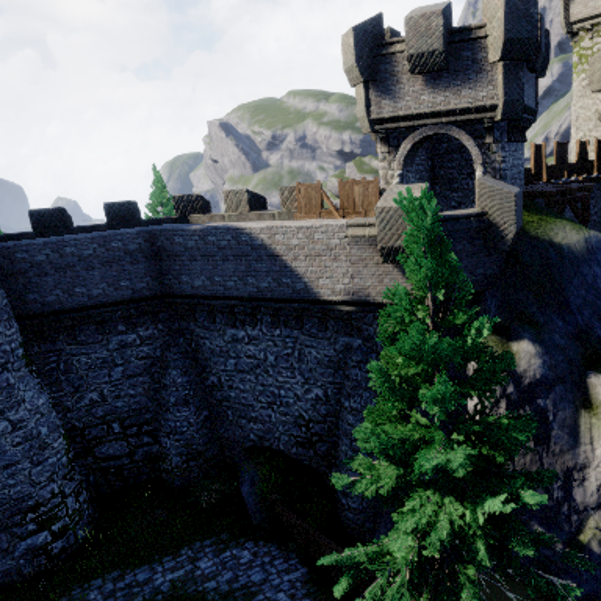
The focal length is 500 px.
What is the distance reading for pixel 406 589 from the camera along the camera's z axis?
9.88 meters

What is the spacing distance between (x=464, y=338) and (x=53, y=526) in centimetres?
1608

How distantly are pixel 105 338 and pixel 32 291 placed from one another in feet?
9.94

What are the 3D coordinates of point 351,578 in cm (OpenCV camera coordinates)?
(111, 573, 1031)

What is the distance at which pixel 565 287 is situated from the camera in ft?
51.7

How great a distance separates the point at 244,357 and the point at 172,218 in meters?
8.12

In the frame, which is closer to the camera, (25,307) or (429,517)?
(429,517)

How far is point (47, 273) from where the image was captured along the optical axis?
19.8m

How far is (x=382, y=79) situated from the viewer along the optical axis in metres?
18.0

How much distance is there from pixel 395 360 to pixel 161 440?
13522 millimetres

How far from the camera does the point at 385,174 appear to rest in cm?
1946

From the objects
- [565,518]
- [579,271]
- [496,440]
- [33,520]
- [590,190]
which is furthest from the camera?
[590,190]

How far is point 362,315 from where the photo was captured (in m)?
17.0

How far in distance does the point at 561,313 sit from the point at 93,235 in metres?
16.8

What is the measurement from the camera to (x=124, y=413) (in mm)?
22044

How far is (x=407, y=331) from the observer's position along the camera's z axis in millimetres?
10709

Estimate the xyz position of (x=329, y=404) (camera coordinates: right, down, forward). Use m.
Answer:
(1.21, 3.89, 18.77)

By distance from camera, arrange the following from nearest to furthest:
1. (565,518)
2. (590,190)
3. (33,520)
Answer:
(565,518), (33,520), (590,190)

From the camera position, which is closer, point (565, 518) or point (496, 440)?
point (496, 440)

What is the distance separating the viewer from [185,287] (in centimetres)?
2016

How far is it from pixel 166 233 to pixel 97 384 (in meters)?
6.78

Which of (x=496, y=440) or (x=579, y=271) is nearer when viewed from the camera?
(x=496, y=440)

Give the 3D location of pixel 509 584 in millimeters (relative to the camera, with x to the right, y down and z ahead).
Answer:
(6439, 8712, 14538)
